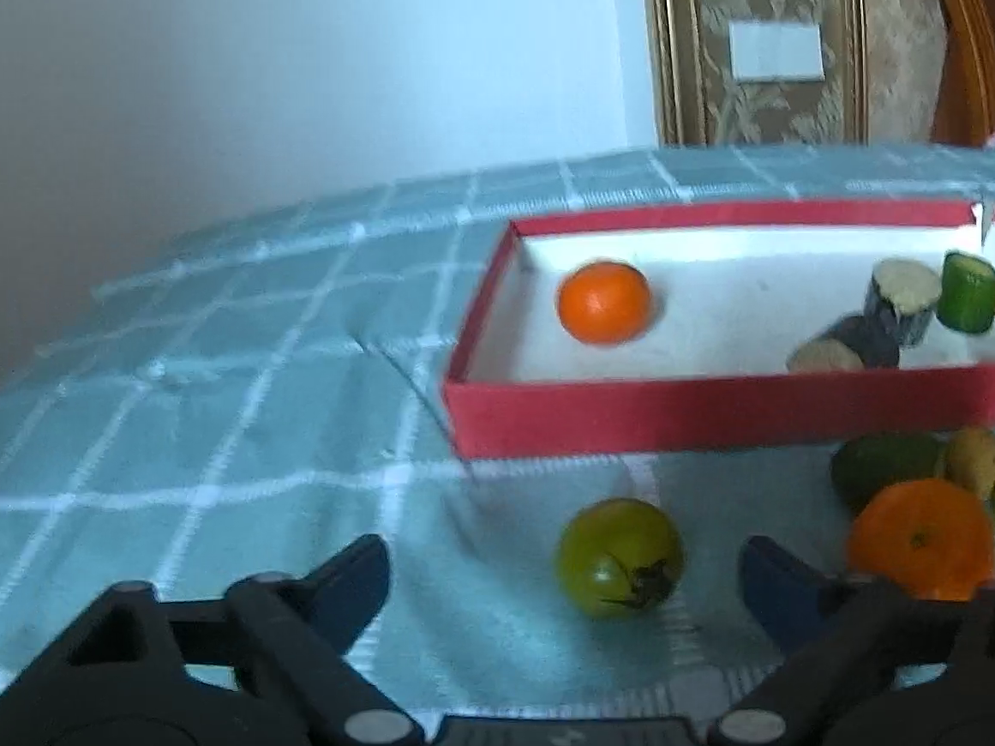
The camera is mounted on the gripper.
Question: Please state how far the green tomato near [620, 557] has to travel left/right, up/down and forward/back, in directions relative to the camera, to get to the avocado near [884, 464].
Answer: right 0.09 meters, up 0.02 meters and forward 0.02 meters

Question: If the red box near [756, 407] stays put, which way does the tan fruit near [974, 459] go to reach it, right or left?
Answer: left

Question: Is the width of the green tomato near [620, 557] under 0.07 meters? (yes/no)
Answer: yes

